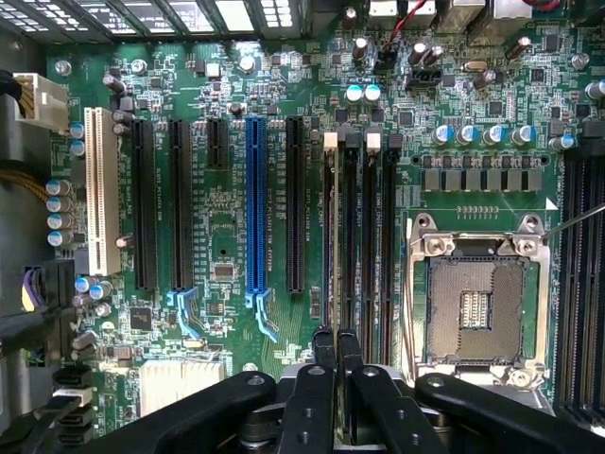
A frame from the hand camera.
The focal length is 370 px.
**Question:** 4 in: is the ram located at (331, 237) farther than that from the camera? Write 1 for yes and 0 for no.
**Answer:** 1

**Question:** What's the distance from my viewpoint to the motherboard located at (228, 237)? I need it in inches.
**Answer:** 7.9 in.

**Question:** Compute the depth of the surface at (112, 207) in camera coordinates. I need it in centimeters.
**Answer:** 19.5 cm.

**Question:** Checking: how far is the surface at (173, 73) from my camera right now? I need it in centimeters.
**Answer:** 19.6 cm.

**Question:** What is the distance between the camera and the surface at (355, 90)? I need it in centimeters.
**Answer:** 18.5 cm.

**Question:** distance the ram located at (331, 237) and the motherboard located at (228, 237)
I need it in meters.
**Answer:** 0.055 m.

